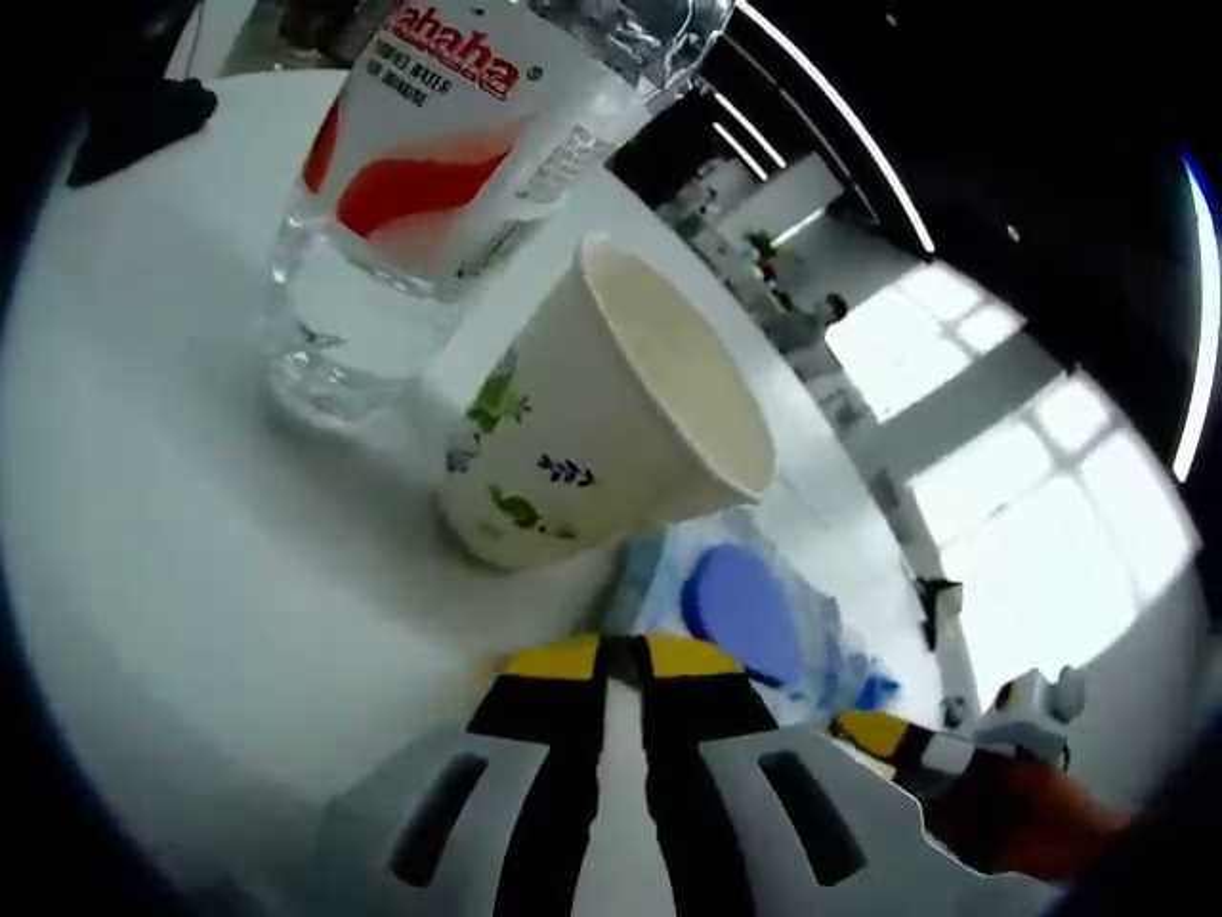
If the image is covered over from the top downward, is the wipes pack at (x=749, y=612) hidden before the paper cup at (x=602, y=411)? no
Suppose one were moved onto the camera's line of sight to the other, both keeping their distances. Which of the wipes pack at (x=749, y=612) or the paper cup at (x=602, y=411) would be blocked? the wipes pack
